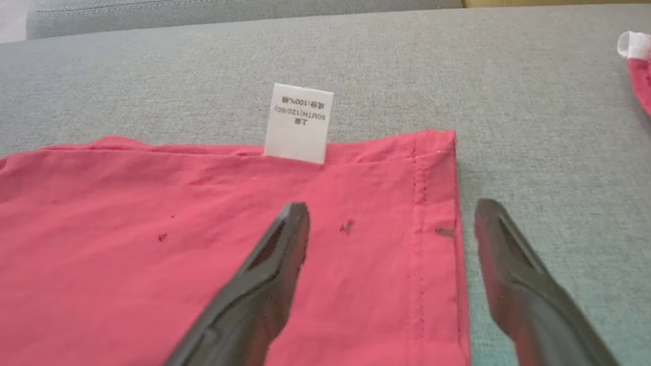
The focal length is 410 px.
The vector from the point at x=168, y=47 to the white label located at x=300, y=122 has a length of 17.5 cm.
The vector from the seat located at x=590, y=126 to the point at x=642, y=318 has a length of 10.1 cm.
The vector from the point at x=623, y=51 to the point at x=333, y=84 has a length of 16.6 cm.
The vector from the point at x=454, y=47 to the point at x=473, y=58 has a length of 1.9 cm.
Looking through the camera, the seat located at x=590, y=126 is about 18.9 cm away.
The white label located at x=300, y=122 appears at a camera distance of 18.4 cm.
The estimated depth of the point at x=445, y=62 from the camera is 24.6 cm.
